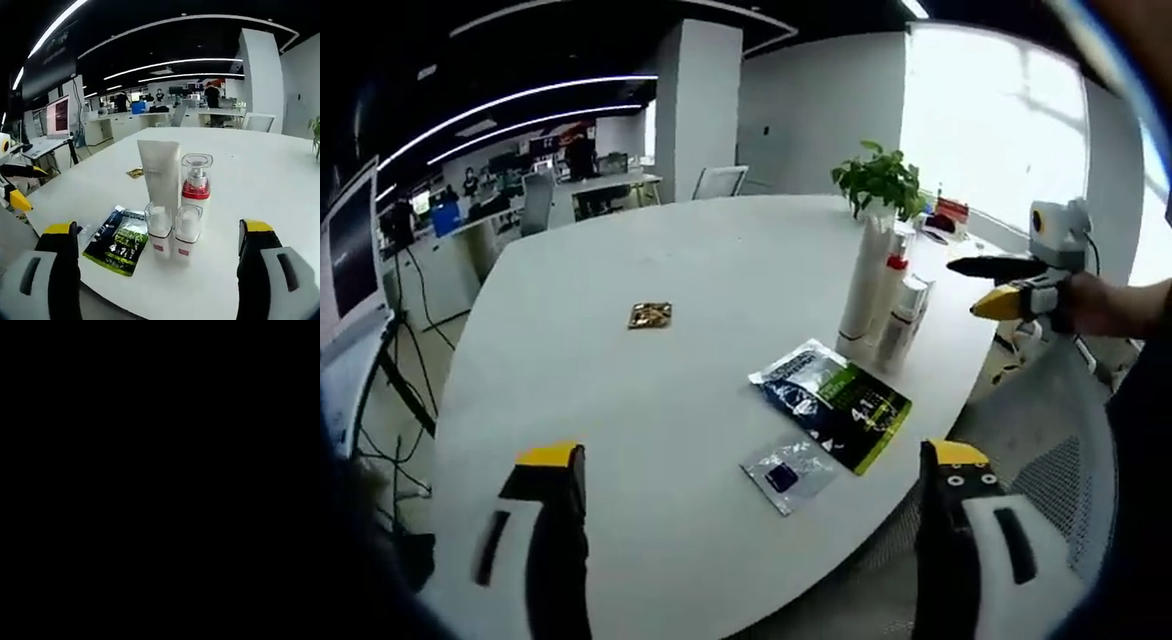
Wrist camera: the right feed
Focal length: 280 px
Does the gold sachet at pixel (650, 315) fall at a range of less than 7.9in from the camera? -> no
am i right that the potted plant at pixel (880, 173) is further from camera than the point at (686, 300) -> yes
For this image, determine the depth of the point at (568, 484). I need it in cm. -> Roughly 6.3cm.
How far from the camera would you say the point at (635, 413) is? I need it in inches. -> It's about 10.2in away.
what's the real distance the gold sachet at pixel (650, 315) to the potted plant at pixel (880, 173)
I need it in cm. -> Roughly 94.0cm in a straight line.
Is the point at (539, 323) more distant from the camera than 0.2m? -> yes
